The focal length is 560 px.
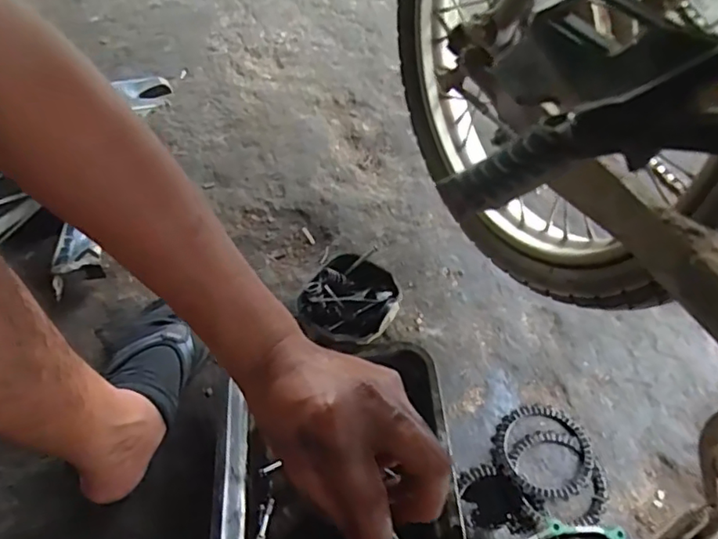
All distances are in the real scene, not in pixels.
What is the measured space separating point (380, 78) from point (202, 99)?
12.94 inches

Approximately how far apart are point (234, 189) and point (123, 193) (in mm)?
578

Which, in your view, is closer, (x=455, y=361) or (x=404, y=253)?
(x=455, y=361)

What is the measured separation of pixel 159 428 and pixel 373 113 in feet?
2.11

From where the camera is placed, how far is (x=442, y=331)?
76.1 cm

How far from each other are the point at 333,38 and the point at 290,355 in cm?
91.4

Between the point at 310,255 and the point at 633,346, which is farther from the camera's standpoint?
the point at 310,255

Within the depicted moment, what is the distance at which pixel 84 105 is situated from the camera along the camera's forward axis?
29.9 cm

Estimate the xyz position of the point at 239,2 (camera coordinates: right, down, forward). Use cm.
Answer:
(-24.5, -55.0, 115.9)

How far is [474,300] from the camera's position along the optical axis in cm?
79.1

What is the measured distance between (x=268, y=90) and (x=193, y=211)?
2.461 feet

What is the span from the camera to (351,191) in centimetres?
91.6

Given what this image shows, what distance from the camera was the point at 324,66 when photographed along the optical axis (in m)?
1.07

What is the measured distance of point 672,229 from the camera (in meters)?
0.39

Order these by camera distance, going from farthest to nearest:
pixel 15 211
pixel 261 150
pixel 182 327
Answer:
pixel 261 150 → pixel 15 211 → pixel 182 327

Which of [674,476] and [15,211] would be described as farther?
[15,211]

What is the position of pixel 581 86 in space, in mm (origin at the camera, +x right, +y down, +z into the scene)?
(141, -116, 357)

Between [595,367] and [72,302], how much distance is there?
71.7cm

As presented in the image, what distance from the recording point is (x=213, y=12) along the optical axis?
1.16 m

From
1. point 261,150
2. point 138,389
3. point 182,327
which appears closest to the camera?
point 138,389

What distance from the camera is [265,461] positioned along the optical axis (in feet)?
2.19

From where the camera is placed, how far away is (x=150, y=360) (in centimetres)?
65.8

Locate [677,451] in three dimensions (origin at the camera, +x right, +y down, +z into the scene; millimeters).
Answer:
(379, 217, 669)
